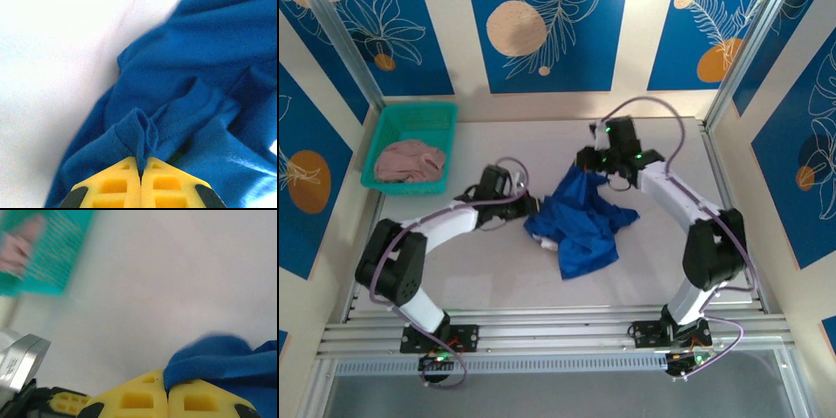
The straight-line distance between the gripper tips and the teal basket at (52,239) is 43 cm.
